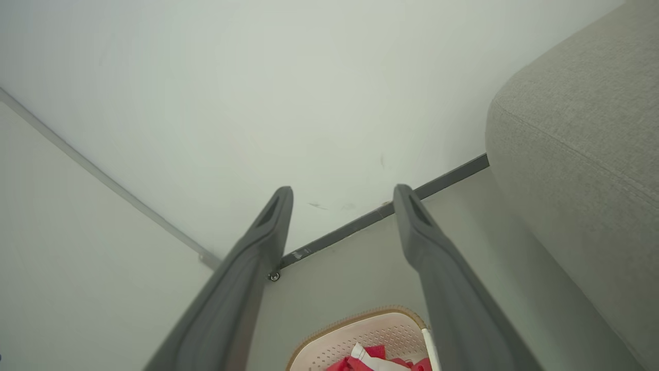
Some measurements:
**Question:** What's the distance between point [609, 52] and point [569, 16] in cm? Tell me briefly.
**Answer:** ~43.6 cm

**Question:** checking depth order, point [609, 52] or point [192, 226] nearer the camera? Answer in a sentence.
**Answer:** Pretty sure it's point [609, 52].

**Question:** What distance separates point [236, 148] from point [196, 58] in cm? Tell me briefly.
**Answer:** Straight line: 25.0 cm.

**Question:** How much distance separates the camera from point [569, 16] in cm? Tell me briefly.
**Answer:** Depth: 54.5 cm.

